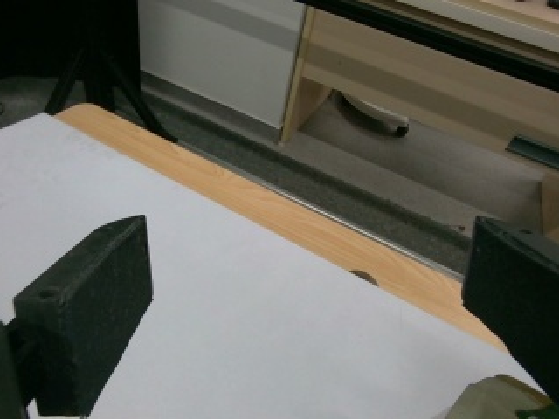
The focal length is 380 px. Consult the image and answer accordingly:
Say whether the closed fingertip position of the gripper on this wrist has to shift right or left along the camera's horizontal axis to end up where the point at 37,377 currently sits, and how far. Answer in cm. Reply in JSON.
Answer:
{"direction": "left", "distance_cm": 4.8}

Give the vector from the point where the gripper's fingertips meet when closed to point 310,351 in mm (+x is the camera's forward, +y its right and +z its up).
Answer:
(271, 24, -137)

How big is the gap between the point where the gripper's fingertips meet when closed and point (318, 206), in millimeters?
1360

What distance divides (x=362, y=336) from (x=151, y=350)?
216 millimetres

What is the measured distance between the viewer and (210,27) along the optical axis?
149.8 cm

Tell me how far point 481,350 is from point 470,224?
4.009ft

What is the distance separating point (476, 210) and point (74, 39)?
6.416ft

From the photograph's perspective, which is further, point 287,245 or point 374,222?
point 374,222

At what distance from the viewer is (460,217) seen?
1.532m

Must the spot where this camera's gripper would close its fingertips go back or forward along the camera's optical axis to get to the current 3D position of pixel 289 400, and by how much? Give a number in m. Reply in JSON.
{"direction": "forward", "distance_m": 0.234}

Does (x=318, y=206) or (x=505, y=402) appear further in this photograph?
(x=318, y=206)

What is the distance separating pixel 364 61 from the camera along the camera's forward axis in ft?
4.373

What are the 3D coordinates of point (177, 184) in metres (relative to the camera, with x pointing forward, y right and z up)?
(0.518, -0.140, 0.035)

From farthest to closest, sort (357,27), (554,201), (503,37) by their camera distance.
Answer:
1. (554,201)
2. (357,27)
3. (503,37)

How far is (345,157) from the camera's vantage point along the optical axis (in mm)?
1684

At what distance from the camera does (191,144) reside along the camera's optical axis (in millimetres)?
1610

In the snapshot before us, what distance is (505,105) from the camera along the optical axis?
1.212 m

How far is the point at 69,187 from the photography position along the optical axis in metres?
0.482

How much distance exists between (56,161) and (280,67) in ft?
3.661

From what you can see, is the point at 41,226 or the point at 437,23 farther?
the point at 437,23

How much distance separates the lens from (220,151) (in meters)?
1.606

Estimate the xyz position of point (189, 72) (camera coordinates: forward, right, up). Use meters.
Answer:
(1.671, -0.399, 0.607)

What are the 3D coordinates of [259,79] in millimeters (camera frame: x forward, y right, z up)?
(1542, -82, 530)

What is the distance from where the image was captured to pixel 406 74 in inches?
50.89

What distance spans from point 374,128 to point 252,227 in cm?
155.5

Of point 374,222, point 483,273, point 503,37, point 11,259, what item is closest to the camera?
point 483,273

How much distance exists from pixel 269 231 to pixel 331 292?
0.362ft
